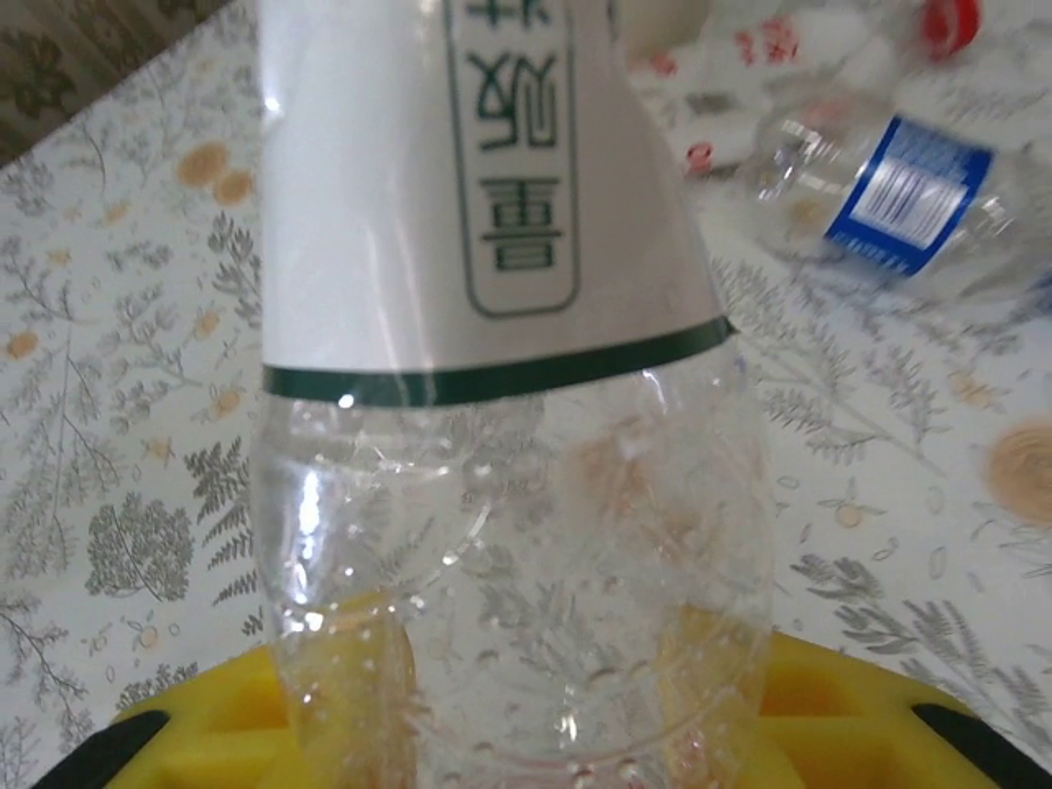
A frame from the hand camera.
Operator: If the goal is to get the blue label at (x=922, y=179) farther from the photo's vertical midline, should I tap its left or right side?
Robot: left
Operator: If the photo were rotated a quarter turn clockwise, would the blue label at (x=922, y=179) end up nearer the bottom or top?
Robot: bottom
